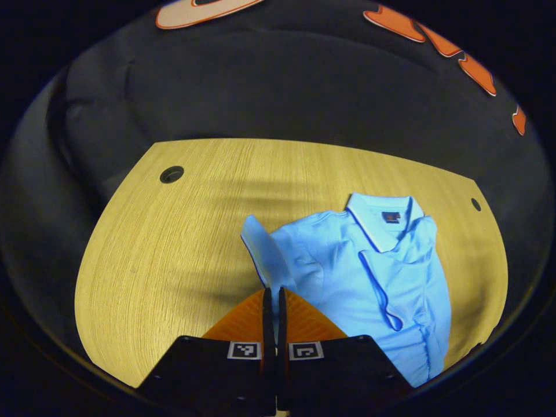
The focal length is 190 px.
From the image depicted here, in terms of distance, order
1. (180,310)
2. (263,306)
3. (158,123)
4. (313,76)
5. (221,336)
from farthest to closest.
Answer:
(158,123) → (313,76) → (180,310) → (263,306) → (221,336)

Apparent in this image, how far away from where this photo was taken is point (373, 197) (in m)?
0.326

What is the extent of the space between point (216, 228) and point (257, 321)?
0.213 metres

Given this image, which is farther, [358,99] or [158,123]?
[158,123]

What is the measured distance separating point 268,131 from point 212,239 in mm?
323

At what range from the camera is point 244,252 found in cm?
25.7

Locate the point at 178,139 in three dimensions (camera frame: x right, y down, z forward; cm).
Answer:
(-28.9, -23.3, 45.3)

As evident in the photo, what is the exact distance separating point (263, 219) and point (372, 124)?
35.5cm

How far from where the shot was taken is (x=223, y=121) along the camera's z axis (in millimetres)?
403

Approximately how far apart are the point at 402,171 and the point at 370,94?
0.238 meters

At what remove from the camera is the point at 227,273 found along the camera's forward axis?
234 mm

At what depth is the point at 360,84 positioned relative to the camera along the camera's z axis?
26.3cm

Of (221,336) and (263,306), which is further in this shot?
(263,306)

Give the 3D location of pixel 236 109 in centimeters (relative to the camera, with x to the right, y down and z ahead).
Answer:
(-9.5, -26.2, 36.8)

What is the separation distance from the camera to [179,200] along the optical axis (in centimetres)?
31.5

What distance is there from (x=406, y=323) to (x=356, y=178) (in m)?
0.330

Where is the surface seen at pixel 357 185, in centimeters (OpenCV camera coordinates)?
(16.6, -5.6, 35.9)

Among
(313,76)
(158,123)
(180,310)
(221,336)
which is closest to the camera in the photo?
(221,336)

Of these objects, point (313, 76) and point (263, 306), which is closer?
point (263, 306)

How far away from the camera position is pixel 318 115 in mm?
366

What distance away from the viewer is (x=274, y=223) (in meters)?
0.292

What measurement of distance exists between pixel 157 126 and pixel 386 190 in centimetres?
62.6

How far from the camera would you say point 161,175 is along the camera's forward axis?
14.08 inches
